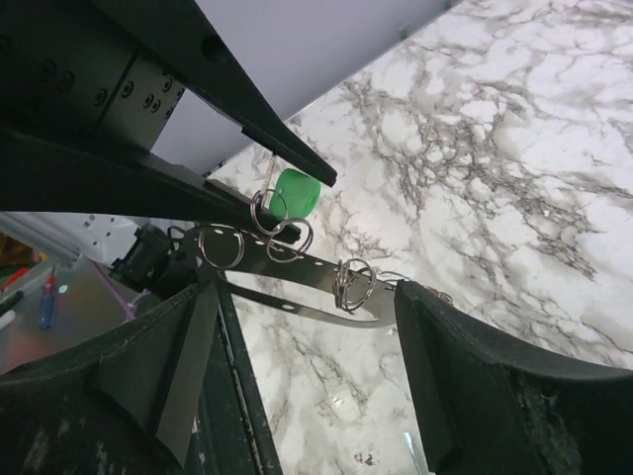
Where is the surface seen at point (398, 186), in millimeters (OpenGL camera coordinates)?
(112, 77, -553)

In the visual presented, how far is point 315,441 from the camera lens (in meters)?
0.414

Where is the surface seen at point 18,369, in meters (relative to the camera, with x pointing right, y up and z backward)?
(-0.057, -0.024, -0.072)

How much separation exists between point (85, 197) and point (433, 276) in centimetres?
40.5

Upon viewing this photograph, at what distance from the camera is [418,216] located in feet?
1.674

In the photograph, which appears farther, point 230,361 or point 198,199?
point 230,361

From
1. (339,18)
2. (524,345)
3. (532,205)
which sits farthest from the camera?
(339,18)

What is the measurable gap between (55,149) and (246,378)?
0.450 metres

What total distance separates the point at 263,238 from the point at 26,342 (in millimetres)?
818

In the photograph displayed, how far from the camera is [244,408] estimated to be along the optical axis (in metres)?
0.478

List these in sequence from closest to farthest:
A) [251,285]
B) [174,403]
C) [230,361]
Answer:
[174,403] < [230,361] < [251,285]

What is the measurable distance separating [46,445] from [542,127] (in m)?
0.581

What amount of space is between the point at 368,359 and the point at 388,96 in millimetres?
452

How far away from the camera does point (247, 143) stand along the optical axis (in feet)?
2.724

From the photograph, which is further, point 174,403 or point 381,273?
point 381,273

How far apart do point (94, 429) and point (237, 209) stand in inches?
3.55

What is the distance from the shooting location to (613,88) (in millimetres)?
486

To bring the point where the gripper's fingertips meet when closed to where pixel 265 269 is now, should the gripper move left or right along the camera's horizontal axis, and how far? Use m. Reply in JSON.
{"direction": "left", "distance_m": 0.019}

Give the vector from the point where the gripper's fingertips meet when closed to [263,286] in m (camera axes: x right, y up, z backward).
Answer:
(-0.075, -0.047, -0.414)

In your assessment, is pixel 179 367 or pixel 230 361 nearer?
pixel 179 367

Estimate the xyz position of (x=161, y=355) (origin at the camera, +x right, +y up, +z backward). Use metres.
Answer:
(-0.042, -0.030, -0.102)

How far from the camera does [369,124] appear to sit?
650mm

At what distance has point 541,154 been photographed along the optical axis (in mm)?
480

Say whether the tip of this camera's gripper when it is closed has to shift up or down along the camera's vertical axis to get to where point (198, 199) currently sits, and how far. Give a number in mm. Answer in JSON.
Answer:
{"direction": "up", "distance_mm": 34}

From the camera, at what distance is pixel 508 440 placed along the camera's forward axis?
0.210ft

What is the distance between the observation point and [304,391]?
45.1cm

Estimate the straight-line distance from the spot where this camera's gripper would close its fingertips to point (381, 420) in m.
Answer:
0.307
